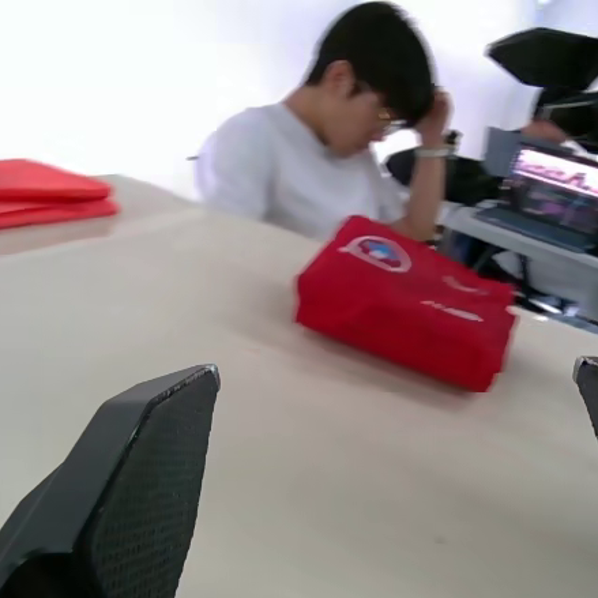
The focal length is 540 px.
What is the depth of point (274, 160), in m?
0.936
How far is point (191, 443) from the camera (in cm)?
8.9
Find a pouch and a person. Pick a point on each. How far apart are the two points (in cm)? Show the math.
Pouch: at (405, 299), depth ≈ 41.8 cm
Person: at (319, 151), depth ≈ 101.4 cm
Difference in the image plane ≈ 32.8 cm
Depth difference = 101.4 - 41.8 = 59.6 cm
Straight-line distance = sqrt(difference in the image plane^2 + depth difference^2) = sqrt(32.8^2 + 59.6^2) = 68.0 cm
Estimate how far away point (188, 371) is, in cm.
9.5
